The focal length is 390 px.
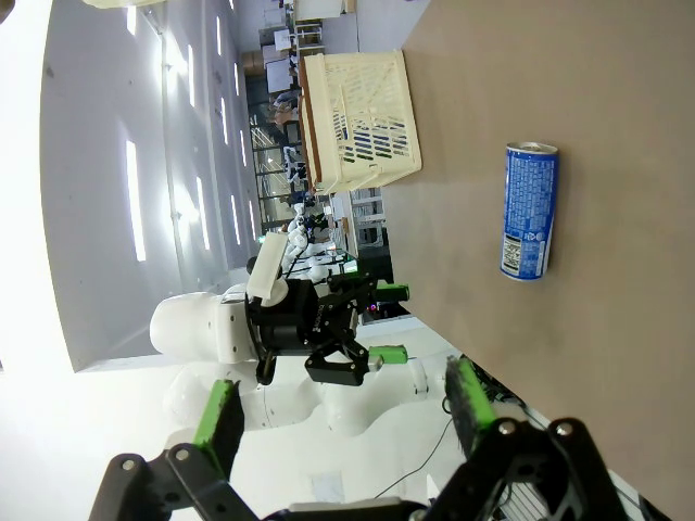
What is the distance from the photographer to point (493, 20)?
36.6 cm

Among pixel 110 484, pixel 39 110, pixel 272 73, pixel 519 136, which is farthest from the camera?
pixel 272 73

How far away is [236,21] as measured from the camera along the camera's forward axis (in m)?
5.52

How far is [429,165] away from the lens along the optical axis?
692mm

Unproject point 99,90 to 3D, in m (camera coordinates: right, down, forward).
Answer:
(-1.917, -1.363, 2.350)

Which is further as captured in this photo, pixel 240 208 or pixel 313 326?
pixel 240 208

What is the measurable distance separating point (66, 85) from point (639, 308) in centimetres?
292.8

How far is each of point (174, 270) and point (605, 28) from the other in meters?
4.10

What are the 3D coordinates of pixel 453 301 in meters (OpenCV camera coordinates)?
(0.192, 0.062, 0.686)

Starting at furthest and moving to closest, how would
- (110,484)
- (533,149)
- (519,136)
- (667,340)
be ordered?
(519,136) → (533,149) → (667,340) → (110,484)

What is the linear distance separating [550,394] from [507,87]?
1.176ft

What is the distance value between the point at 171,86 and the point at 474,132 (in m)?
4.60

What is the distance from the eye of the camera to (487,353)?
0.57 metres

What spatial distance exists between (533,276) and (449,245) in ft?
1.01

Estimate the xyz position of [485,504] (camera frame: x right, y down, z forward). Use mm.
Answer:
(31, 54, 73)

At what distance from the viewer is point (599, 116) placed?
0.845ft

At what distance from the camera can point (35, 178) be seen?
1655 millimetres

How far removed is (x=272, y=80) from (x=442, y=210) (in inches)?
228.91

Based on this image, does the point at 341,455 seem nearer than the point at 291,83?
Yes

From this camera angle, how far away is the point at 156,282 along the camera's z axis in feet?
10.81

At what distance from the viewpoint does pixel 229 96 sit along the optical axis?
555.3 cm

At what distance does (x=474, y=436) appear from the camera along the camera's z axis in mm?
99

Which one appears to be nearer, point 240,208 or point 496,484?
point 496,484
